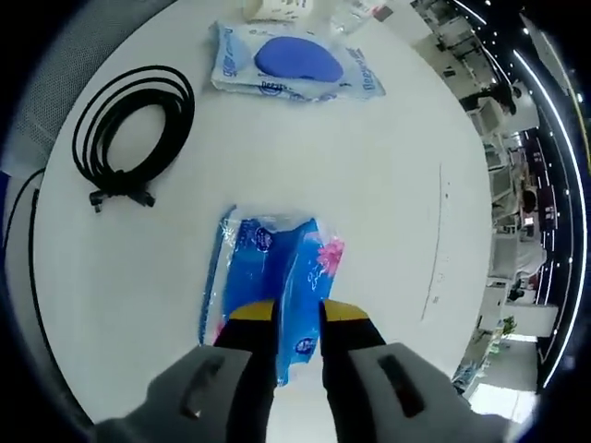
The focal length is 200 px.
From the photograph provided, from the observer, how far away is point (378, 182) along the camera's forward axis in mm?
214

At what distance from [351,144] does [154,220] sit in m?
0.207

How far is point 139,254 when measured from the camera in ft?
0.373

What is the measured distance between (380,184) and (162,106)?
0.806 ft

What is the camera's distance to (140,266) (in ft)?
0.371

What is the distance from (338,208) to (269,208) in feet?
0.228

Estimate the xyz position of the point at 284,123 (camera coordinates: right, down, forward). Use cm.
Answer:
(-1.3, -9.1, 17.1)

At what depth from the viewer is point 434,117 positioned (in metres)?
0.319

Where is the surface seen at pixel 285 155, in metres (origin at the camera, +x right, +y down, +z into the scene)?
(-0.012, -0.056, 0.170)

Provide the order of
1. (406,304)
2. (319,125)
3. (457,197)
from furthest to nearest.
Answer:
(457,197), (406,304), (319,125)

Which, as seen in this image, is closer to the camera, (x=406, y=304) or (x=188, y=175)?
(x=188, y=175)

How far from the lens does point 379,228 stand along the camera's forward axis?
0.692ft

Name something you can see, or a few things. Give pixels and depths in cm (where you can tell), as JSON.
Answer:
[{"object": "coiled black cable", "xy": [129, 129]}, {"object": "white round table", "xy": [406, 185], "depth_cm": 23.9}, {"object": "small blue plastic tissue pack", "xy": [277, 277], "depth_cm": 13.3}]

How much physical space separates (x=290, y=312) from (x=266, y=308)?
0.105 feet

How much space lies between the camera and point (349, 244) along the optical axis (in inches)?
7.55

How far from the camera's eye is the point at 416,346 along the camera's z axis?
0.248m

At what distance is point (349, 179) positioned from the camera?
0.197 m

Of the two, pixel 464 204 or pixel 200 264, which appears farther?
pixel 464 204
